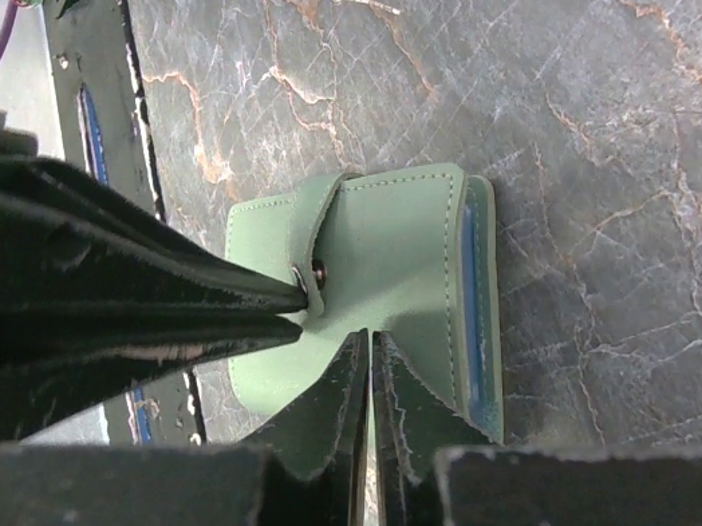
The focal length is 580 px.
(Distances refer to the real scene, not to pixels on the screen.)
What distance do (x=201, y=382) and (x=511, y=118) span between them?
0.628 feet

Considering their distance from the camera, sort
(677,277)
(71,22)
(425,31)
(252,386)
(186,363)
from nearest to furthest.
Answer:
(677,277) < (186,363) < (425,31) < (252,386) < (71,22)

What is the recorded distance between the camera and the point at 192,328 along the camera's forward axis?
0.457ft

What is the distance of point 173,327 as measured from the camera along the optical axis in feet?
0.443

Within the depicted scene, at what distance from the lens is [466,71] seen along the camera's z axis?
0.152m

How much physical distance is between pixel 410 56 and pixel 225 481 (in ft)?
0.506

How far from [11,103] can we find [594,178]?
0.521m

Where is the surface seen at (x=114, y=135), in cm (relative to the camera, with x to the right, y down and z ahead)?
(-13.5, -7.3, 33.9)

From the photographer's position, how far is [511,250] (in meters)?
0.143

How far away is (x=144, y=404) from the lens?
12.53 inches

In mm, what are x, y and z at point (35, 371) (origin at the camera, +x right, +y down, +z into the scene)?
(-57, 20, 106)

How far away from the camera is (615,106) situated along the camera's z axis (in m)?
0.122

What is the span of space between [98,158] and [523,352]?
29.8 centimetres

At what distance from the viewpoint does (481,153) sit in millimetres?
149

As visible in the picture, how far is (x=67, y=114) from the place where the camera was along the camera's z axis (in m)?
0.390

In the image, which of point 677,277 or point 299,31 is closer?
point 677,277

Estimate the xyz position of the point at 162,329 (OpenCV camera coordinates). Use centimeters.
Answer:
(-4.2, 1.5, 13.3)

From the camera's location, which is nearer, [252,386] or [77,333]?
[77,333]

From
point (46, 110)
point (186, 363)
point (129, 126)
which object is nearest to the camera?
point (186, 363)

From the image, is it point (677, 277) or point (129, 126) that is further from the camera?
point (129, 126)

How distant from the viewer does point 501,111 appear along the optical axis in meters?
0.144

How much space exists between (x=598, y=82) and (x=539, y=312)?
0.054 meters

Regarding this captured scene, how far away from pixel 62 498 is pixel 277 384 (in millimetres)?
154
